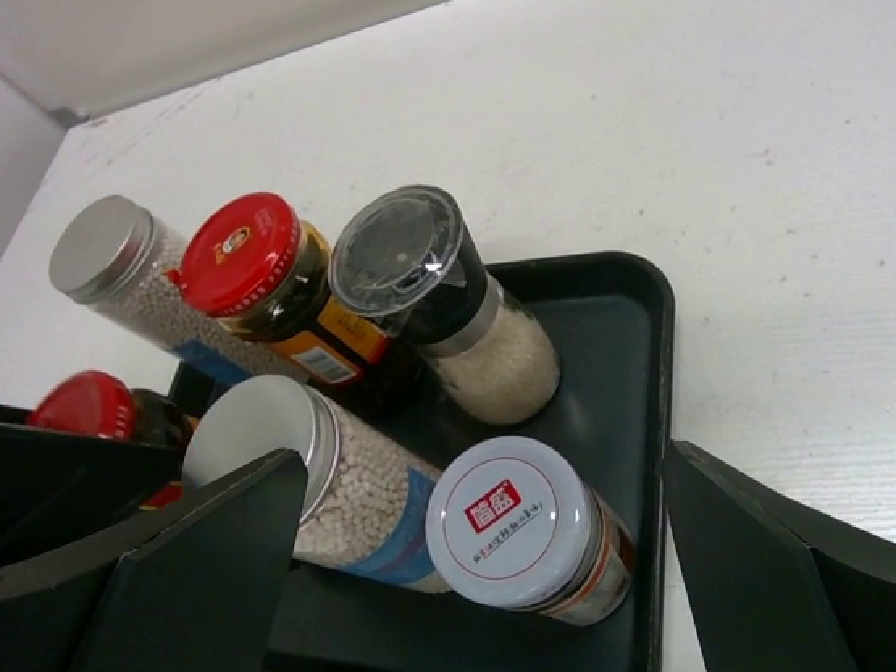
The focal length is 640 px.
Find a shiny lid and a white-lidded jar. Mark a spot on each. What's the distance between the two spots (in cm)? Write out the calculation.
Shiny lid: at (104, 246), depth: about 30.9 cm
White-lidded jar: at (520, 533), depth: about 22.3 cm
Gap across the image: about 23.5 cm
Depth gap = 30.9 - 22.3 = 8.6 cm
Total distance = sqrt(gap across the image^2 + depth gap^2) = sqrt(23.5^2 + 8.6^2) = 25.0 cm
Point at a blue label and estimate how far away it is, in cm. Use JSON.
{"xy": [401, 561], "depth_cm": 26.3}
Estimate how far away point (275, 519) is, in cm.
12.9
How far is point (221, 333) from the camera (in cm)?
36.1
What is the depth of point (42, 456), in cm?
20.4
